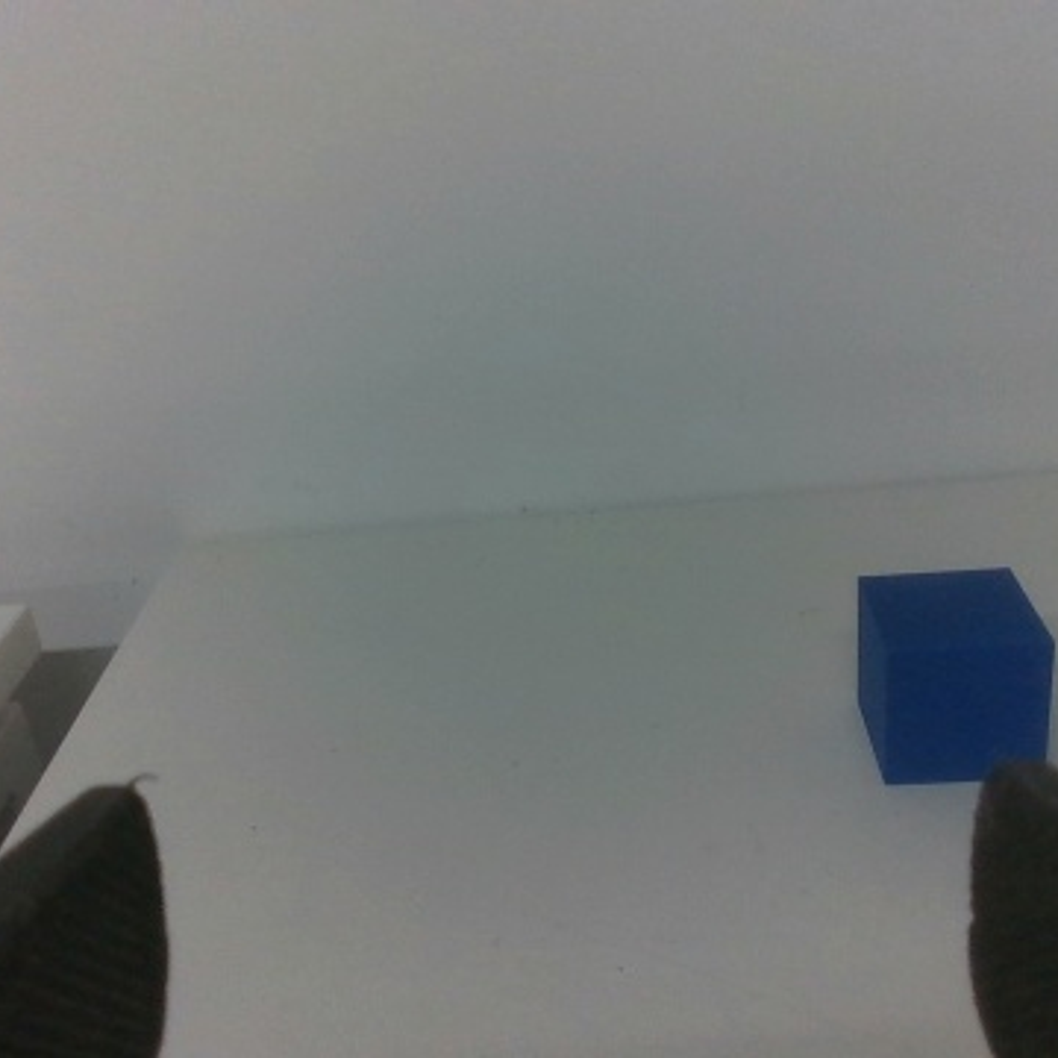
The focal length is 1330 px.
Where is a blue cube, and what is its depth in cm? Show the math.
Position in the image: (950, 630)
Endpoints: (951, 571), (961, 779)
Span in pixels = √((961 − 951)² + (779 − 571)²) = 208 px
Actual span ≈ 6.7 cm
Depth = focal length × actual span / span in pixels = 1330 × 6.7 / 208 = 42.8 cm
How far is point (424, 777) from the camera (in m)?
0.454
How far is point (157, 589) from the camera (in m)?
0.613
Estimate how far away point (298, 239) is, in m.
0.589
